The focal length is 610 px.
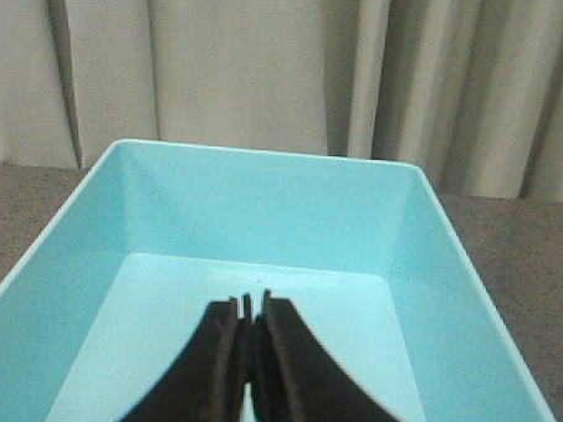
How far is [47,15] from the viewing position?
59.7cm

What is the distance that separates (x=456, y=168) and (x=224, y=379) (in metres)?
0.678

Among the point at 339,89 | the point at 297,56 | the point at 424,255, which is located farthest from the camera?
the point at 339,89

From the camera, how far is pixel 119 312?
17.39 inches

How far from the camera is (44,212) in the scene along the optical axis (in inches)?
22.37

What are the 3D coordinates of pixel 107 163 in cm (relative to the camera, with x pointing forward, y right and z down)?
(44.4, -12.9, -3.5)

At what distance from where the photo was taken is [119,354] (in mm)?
401

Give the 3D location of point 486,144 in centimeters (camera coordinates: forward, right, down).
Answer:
(69.5, 22.8, -7.4)

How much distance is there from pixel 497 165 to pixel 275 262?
31.8 cm

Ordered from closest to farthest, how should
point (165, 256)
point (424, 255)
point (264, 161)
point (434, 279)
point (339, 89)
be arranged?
point (434, 279)
point (424, 255)
point (264, 161)
point (165, 256)
point (339, 89)

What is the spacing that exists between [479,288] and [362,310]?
0.518ft

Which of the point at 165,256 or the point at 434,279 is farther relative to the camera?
the point at 165,256

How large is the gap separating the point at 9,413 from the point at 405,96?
0.514m

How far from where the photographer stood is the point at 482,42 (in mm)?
665

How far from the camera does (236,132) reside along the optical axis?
2.191 ft

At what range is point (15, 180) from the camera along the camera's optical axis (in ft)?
2.050

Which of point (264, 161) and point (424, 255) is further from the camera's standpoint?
point (264, 161)

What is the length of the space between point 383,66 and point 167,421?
24.85 inches

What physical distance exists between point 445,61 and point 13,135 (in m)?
0.467

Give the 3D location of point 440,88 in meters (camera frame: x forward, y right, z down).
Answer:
(0.662, 0.170, -0.131)

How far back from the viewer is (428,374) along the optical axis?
38.6 centimetres

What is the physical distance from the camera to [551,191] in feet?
2.387

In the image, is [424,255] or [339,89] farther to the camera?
[339,89]
